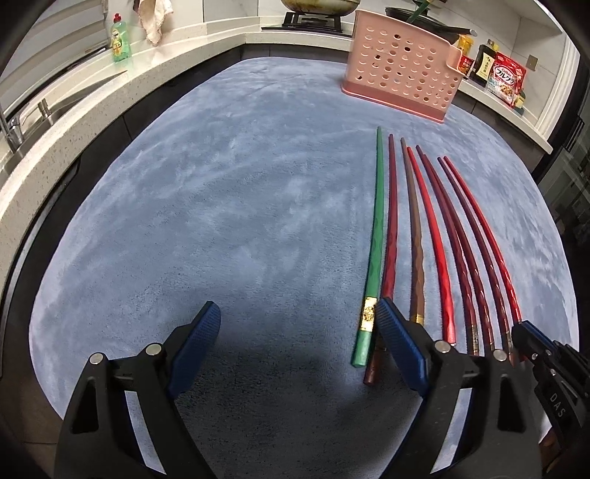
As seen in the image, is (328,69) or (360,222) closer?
(360,222)

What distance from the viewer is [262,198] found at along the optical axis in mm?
156

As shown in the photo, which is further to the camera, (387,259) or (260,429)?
(387,259)

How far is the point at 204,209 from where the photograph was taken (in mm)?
147

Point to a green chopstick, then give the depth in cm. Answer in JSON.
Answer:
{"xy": [374, 235], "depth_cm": 14.6}

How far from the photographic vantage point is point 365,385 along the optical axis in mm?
97

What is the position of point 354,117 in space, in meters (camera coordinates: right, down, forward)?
(0.071, -0.146, 0.239)

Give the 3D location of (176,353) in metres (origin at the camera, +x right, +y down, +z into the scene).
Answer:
(-0.044, 0.043, 0.068)

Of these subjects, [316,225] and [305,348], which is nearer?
[305,348]

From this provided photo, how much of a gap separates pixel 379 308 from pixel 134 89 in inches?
15.31

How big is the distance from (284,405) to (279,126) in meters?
0.230

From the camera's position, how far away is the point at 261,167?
173mm

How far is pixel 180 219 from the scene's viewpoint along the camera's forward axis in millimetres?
141

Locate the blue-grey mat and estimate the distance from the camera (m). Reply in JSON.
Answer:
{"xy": [221, 220], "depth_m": 0.143}

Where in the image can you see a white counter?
[74,122]

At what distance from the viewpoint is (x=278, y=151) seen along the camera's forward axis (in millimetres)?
186

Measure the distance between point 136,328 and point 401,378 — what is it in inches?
6.05

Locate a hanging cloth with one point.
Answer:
(153,18)

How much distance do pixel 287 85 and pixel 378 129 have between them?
6.25 inches

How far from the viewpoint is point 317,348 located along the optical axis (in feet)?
0.352

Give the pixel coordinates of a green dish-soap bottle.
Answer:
(121, 38)

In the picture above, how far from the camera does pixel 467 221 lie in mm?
168
